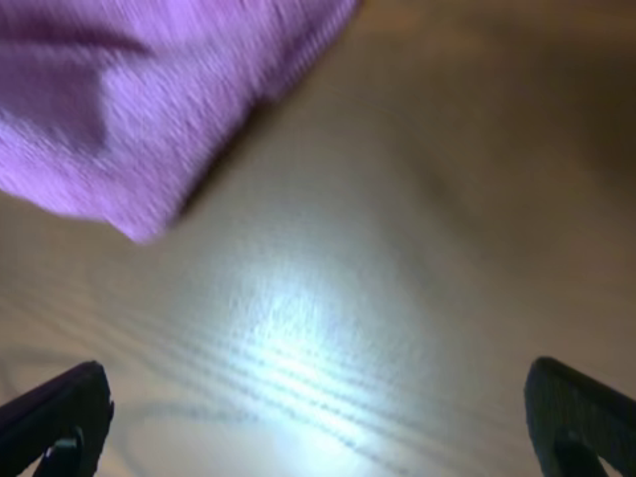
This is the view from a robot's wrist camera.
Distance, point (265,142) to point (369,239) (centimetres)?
6.1 centimetres

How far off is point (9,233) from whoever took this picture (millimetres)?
249 millimetres

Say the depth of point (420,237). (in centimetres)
17.0 centimetres

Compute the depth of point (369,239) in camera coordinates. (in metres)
0.177 metres

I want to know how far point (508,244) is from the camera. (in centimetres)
15.9 centimetres

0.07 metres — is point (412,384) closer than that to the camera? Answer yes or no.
no

